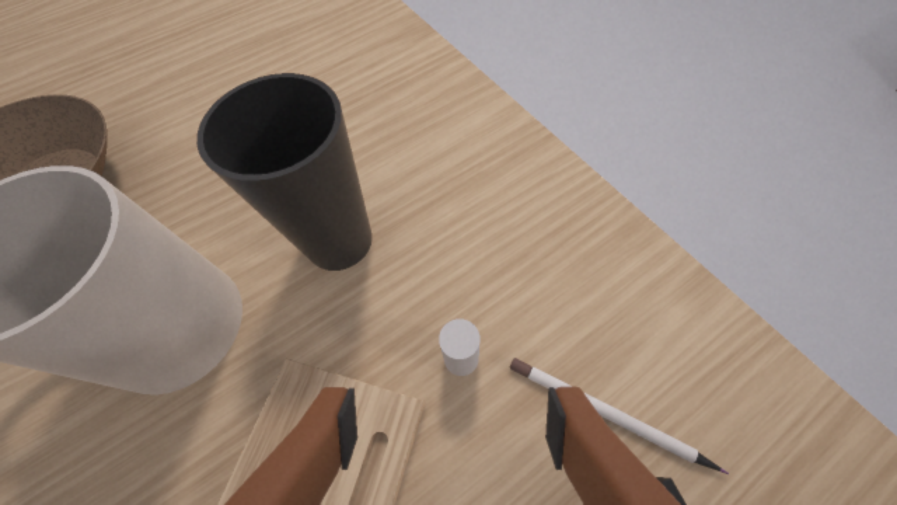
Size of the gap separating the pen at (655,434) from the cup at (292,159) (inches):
5
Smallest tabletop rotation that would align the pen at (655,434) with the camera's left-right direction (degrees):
28
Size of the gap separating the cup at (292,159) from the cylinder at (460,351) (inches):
3
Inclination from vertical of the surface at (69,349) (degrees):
0
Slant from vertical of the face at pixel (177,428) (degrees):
90
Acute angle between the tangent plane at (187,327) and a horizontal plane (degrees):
90
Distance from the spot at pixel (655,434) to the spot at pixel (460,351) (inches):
5
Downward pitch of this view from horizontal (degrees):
62
